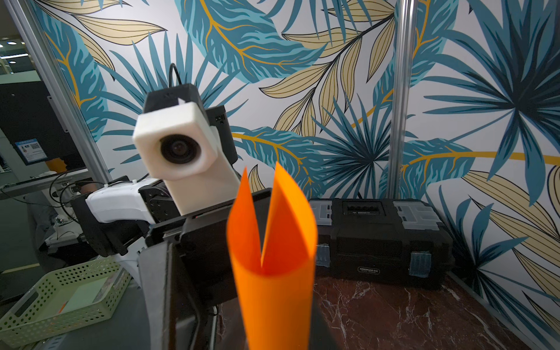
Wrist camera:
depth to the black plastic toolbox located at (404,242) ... 52 cm.
